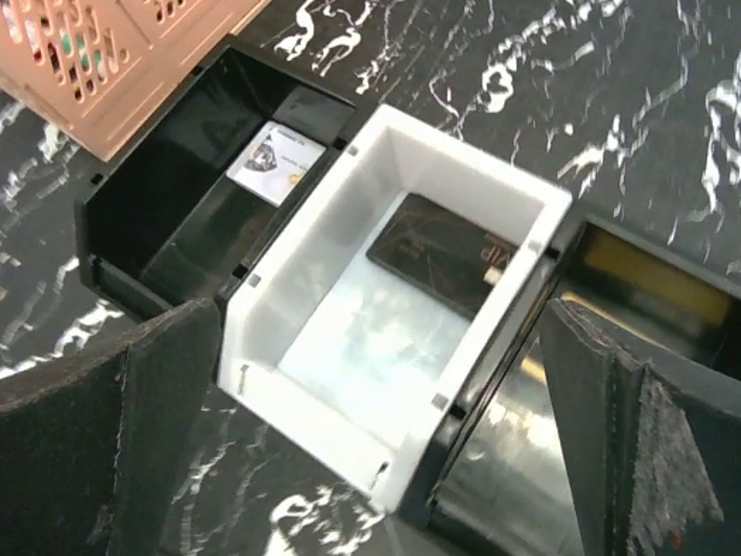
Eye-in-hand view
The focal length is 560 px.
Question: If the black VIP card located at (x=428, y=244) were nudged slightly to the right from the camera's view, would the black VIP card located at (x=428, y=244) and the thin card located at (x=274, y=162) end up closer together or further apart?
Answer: further apart

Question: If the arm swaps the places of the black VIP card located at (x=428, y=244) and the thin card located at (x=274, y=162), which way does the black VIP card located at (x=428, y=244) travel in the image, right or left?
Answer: left

